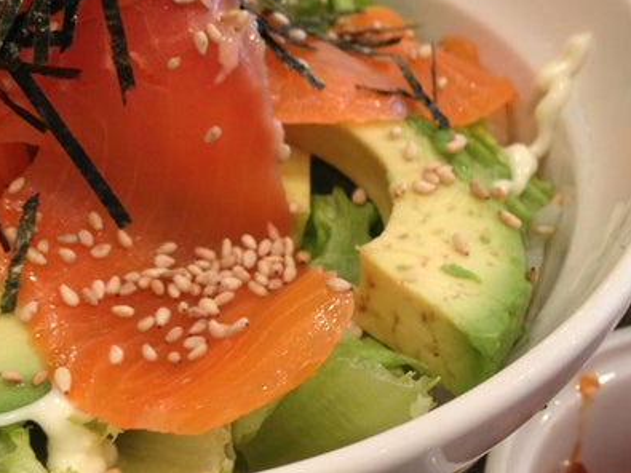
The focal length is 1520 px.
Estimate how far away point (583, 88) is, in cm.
28.0
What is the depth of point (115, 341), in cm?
23.8
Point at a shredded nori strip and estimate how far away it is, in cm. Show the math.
Pixel: (19, 253)
Edges: (5, 314), (34, 194)
Apparent span = sqrt((34 - 5)^2 + (314 - 194)^2) = 123 px
True span ≈ 1.9 cm
Depth = focal length * true span / apparent span = 1520 * 1.9 / 123 = 23.5 cm
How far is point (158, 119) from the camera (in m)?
0.249
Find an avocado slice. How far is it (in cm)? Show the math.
Pixel: (430, 253)
Edges: (360, 125), (494, 371)
Apparent span = sqrt((494 - 360)^2 + (371 - 125)^2) = 280 px
True span ≈ 4.6 cm
Depth = focal length * true span / apparent span = 1520 * 4.6 / 280 = 25.0 cm
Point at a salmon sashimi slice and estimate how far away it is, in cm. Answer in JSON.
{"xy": [184, 206], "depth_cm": 25.5}
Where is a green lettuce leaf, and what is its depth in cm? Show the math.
Pixel: (336, 406)
Edges: (237, 451), (422, 368)
Apparent span = sqrt((422 - 237)^2 + (451 - 368)^2) = 203 px
True span ≈ 3.2 cm
Depth = focal length * true span / apparent span = 1520 * 3.2 / 203 = 24.0 cm
